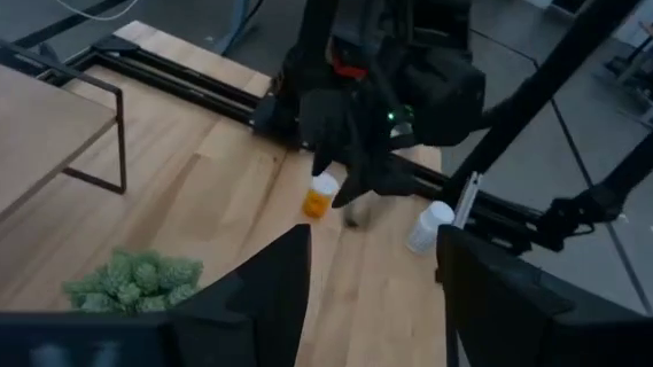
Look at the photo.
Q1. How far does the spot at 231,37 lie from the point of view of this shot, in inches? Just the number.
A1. 94.6

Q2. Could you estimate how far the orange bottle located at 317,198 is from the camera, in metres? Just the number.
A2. 0.600

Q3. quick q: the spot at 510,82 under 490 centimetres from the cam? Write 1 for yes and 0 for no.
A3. 1

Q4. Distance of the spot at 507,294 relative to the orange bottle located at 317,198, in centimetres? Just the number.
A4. 53.5

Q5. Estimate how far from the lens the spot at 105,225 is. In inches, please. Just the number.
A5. 19.9

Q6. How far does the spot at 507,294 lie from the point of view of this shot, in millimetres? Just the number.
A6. 67

